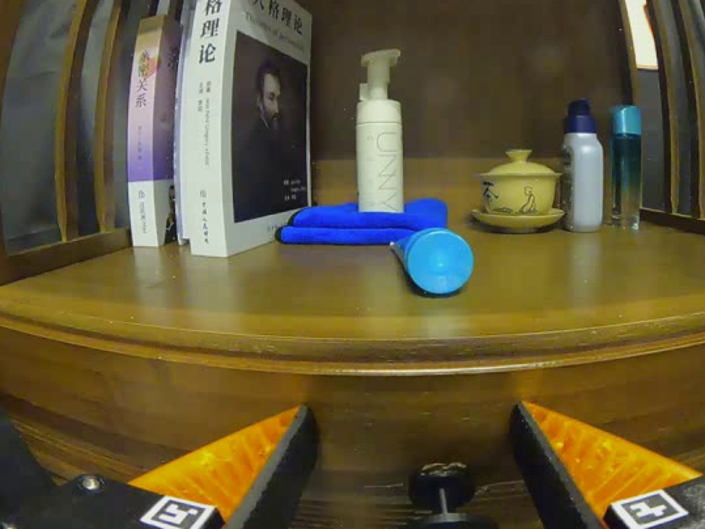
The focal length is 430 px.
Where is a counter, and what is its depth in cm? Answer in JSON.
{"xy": [396, 299], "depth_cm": 19.4}
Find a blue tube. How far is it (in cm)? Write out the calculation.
Position in the image: (433, 258)
Opposite edges: (406, 276), (470, 246)
Apparent size = √((470 − 406)² + (276 − 246)²) = 71 px
Physical size ≈ 3.4 cm
Distance = focal length × physical size ÷ apparent size = 430 × 3.4 ÷ 71 = 20.6 cm
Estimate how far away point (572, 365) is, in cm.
14.0
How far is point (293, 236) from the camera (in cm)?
33.6
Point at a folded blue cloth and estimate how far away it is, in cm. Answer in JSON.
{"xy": [357, 224], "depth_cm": 34.5}
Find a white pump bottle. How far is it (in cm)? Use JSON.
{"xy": [379, 135], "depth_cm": 37.6}
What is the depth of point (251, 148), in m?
0.32
